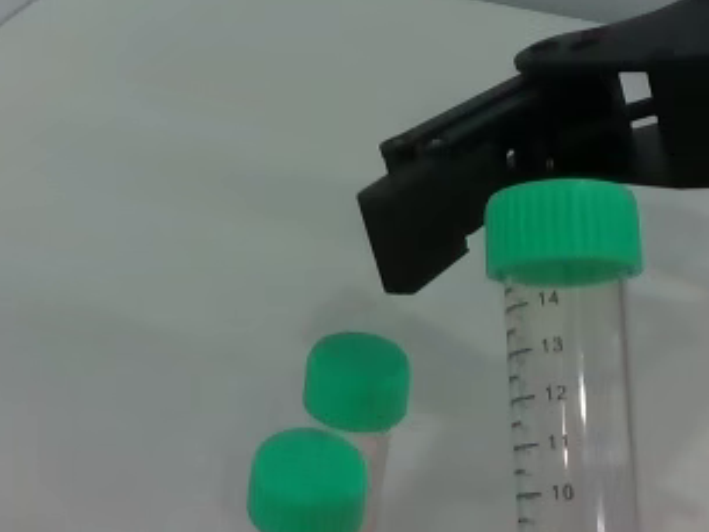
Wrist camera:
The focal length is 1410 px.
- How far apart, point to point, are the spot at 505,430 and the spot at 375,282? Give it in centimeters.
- It comes to 8.8 centimeters.
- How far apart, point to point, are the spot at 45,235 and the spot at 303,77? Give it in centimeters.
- It comes to 19.4 centimeters.
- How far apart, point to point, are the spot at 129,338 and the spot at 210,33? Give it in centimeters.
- It comes to 27.2 centimeters.
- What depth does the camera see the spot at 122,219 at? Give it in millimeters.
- Around 538 millimeters.
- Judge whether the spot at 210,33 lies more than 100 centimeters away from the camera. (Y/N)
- N
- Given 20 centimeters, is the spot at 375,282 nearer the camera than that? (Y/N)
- N
